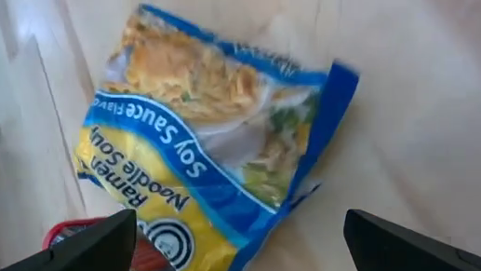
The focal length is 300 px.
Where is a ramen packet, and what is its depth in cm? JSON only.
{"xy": [211, 119], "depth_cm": 13.5}
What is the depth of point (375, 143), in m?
0.128
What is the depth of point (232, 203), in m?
0.130
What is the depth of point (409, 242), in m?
0.077
